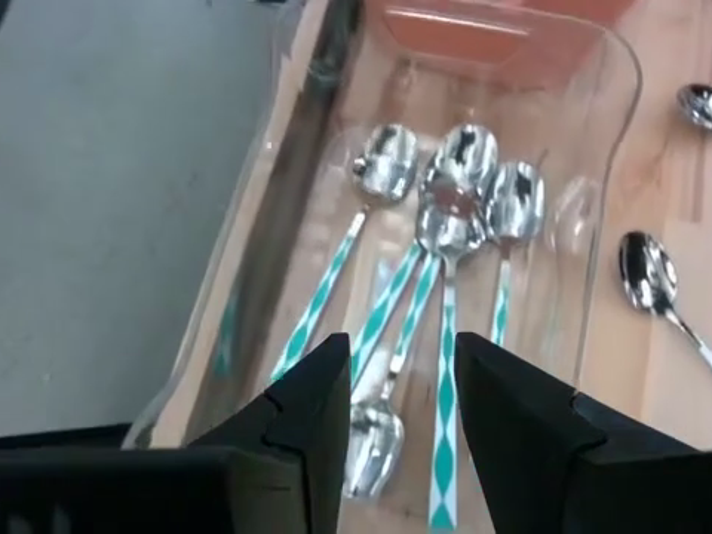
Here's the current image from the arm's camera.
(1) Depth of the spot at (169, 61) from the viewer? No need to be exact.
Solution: Roughly 1.35 metres.
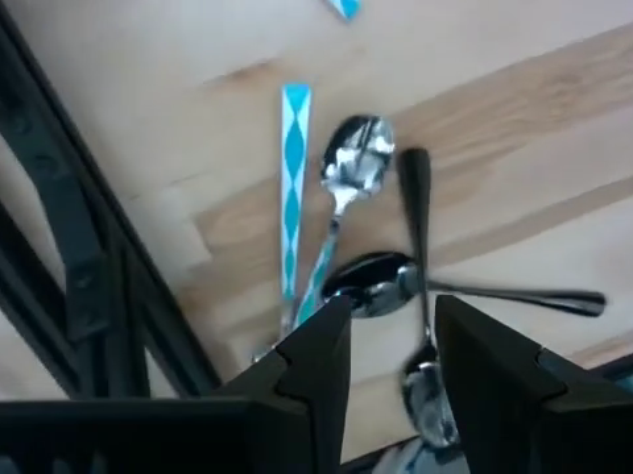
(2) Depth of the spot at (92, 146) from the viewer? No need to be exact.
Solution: Roughly 0.23 metres.
